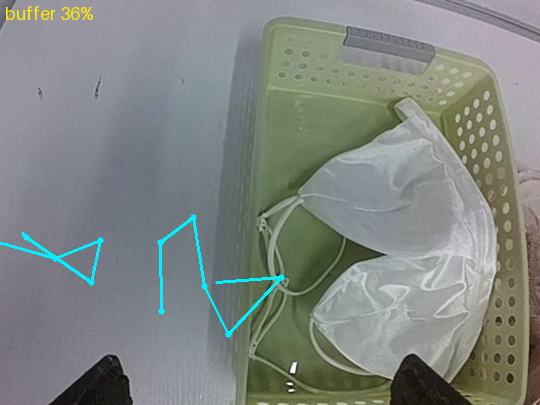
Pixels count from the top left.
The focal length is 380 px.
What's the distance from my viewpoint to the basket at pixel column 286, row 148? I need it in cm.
32.3 cm
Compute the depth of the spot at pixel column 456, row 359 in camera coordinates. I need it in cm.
25.4 cm
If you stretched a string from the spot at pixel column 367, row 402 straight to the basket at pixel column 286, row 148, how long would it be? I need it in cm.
21.7 cm
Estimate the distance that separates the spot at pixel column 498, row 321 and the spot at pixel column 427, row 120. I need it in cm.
18.1 cm
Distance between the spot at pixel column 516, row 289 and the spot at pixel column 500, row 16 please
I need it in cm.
43.1 cm
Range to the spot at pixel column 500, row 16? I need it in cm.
44.6 cm
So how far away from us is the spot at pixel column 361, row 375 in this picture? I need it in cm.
27.7 cm
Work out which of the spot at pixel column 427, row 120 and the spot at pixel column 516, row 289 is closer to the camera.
The spot at pixel column 516, row 289
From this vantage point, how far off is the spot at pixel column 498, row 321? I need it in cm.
25.4 cm
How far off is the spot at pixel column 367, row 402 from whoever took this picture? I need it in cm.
25.2 cm
